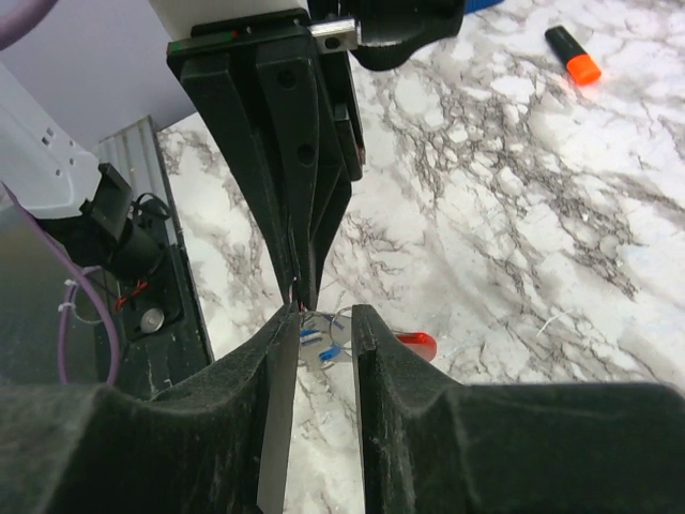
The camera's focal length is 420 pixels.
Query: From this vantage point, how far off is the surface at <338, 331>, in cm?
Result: Roughly 20.8 centimetres from the viewpoint.
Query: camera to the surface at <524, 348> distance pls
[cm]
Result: Roughly 36.5 centimetres.
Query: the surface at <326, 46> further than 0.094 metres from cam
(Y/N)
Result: Y
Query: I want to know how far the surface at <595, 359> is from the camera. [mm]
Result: 347 millimetres or so.
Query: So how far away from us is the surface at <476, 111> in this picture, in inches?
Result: Approximately 20.1 inches.
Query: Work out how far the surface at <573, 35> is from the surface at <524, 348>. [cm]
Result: Best guess: 42.1 centimetres.
